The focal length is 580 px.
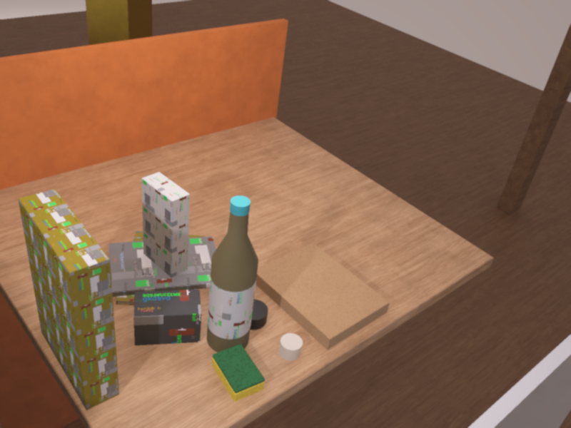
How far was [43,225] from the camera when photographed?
2.616ft

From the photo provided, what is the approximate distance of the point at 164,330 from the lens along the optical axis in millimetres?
995

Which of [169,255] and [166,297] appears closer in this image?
[166,297]

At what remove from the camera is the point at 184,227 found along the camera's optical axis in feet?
3.54

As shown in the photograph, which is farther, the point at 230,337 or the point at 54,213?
the point at 230,337

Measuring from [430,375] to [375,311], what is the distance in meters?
1.30

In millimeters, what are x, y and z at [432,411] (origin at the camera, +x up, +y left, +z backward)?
(-728, -542, -2125)

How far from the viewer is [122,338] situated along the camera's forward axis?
1.01m

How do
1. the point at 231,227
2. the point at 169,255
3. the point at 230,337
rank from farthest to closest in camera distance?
the point at 169,255, the point at 230,337, the point at 231,227

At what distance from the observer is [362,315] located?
1091 mm

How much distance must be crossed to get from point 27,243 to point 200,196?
559mm

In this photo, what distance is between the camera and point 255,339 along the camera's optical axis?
1.05 meters

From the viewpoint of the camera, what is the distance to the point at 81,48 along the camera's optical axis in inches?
50.79

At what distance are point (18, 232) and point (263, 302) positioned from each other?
1.794ft

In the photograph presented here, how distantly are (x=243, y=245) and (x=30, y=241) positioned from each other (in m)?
0.32

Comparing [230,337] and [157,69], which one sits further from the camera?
[157,69]

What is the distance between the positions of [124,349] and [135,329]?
47 mm

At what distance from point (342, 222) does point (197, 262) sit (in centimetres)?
39.0

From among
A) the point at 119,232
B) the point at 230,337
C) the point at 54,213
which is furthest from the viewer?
the point at 119,232

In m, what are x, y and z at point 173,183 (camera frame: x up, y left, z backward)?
(0.056, 0.207, -1.064)

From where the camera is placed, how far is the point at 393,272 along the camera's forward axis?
49.39 inches

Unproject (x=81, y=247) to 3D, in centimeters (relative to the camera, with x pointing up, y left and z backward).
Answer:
(-4.4, 27.2, -77.1)

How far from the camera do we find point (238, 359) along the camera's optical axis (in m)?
0.97
